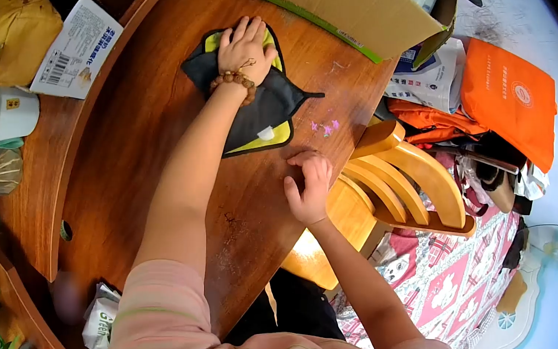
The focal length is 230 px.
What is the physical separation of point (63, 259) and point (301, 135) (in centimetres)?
74.4

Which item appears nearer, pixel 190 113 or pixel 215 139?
pixel 215 139

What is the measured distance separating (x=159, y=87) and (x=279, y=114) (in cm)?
24.8

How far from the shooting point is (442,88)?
499 mm

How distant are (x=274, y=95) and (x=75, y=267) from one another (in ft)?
2.269

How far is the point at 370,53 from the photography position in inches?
16.65

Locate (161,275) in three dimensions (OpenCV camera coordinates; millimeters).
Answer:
(-117, 100, 188)

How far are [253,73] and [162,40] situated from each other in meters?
0.227

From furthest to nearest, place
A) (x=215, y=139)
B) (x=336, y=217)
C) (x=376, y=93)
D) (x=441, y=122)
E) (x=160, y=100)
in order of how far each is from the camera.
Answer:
(x=336, y=217) → (x=441, y=122) → (x=376, y=93) → (x=160, y=100) → (x=215, y=139)

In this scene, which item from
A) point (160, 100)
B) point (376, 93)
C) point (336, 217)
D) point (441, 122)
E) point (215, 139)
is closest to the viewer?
point (215, 139)

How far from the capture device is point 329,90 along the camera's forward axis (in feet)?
1.410

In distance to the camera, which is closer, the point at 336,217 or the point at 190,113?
the point at 190,113

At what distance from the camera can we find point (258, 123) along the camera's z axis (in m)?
0.411

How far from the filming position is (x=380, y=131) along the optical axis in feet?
1.294

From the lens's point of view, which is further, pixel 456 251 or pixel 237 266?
pixel 456 251

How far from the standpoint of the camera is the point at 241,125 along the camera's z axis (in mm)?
409

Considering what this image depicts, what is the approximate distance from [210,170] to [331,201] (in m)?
0.573

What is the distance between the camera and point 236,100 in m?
0.347

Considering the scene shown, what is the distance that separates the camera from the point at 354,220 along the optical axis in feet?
2.734

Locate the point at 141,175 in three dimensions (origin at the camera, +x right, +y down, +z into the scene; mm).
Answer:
(-284, -5, 409)

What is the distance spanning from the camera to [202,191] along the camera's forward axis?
0.289m

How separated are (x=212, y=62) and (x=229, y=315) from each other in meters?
0.568

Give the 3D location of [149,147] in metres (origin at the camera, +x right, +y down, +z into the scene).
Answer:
(-0.261, -0.062, 0.406)
